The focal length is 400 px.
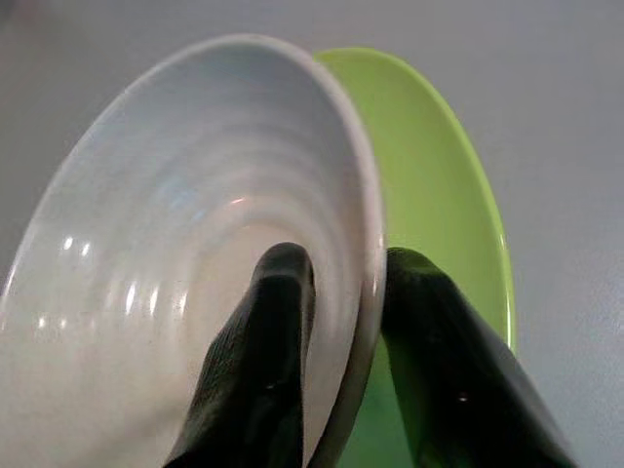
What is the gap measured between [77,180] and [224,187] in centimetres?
6.1

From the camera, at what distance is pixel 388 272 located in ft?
0.267

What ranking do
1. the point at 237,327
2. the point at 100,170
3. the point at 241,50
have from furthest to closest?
the point at 100,170 → the point at 241,50 → the point at 237,327

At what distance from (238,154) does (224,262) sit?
4.5 cm

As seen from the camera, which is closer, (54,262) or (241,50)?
(241,50)

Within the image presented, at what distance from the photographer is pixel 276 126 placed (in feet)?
0.458

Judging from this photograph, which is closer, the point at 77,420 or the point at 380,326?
the point at 380,326

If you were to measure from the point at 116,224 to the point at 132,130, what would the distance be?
44mm

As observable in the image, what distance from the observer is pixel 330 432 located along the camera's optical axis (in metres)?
0.073

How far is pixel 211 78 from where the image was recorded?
141 millimetres

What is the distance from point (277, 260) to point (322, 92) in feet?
0.159

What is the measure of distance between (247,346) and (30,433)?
13.6 cm

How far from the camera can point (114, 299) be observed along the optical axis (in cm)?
17.6

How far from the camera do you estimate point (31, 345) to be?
6.38 inches

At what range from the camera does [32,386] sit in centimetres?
15.6

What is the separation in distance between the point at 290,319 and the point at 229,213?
0.105 meters

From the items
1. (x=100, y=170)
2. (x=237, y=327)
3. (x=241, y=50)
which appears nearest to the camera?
(x=237, y=327)

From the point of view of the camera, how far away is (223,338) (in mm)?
71

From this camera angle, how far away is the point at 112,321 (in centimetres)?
17.4

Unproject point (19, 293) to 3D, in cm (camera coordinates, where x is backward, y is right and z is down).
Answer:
(-16.3, -12.1, 2.6)

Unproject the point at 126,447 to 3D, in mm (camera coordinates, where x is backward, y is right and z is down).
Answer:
(-151, -71, 82)

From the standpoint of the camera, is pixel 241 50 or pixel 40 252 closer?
pixel 241 50

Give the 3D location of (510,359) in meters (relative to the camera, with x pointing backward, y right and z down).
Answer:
(-0.065, 0.032, 0.021)
